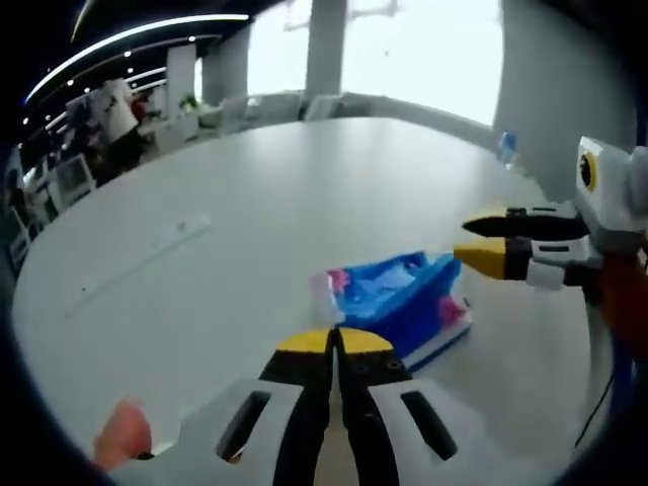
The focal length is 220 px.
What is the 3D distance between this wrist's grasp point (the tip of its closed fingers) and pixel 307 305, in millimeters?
65

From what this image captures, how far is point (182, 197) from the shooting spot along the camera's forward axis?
1.068ft

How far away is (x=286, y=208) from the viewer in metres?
0.309

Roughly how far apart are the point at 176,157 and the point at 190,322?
0.649 metres

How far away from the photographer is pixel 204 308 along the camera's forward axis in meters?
0.168

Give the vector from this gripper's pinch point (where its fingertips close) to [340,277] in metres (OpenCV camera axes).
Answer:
(0.008, -0.020, 0.039)

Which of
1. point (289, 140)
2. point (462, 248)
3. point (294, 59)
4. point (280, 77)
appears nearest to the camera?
point (462, 248)

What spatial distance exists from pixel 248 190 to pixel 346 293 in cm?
28.0

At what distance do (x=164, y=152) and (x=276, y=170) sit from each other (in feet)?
8.601

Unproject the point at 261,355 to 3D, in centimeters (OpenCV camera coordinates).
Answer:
(-5.6, 9.2, 14.3)

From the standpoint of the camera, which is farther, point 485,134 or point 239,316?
point 485,134

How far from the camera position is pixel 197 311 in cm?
16.3

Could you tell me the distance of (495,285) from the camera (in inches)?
8.23

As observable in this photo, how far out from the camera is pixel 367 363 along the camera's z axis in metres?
0.075

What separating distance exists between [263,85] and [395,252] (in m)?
4.026

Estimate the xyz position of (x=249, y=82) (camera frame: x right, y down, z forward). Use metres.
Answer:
(-1.614, -2.994, 3.129)

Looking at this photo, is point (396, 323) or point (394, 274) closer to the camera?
point (396, 323)

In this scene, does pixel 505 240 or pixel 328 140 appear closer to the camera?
pixel 505 240

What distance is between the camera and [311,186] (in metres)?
0.370

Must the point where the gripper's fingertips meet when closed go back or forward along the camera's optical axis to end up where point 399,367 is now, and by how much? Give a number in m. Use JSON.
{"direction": "back", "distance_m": 0.053}

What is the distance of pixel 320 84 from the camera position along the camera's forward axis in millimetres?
2281

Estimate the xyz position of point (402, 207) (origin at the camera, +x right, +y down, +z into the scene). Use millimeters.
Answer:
(113, -50, 336)

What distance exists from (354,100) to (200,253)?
8.314 feet

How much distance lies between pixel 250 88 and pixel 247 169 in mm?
4096

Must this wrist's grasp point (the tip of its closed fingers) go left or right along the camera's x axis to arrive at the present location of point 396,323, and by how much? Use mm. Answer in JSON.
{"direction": "right", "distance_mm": 45}

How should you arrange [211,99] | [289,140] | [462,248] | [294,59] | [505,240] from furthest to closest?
[211,99], [294,59], [289,140], [462,248], [505,240]

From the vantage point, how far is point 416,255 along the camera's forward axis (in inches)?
7.12
